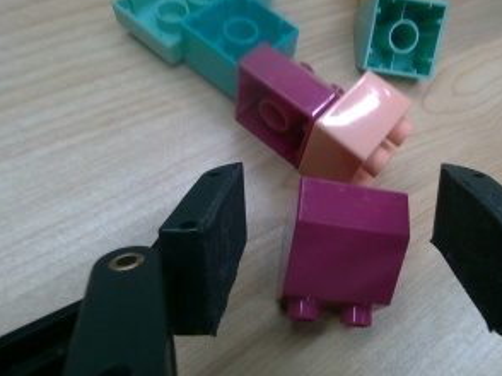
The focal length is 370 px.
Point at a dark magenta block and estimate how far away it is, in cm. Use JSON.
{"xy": [345, 248], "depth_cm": 10.1}
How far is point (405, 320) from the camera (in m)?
0.12
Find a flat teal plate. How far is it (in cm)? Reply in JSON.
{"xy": [192, 0], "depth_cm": 15.3}
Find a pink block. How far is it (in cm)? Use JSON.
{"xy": [354, 132], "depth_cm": 11.4}
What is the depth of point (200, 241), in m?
0.07
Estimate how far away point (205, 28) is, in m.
0.14
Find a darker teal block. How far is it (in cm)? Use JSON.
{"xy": [238, 36], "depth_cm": 14.3}
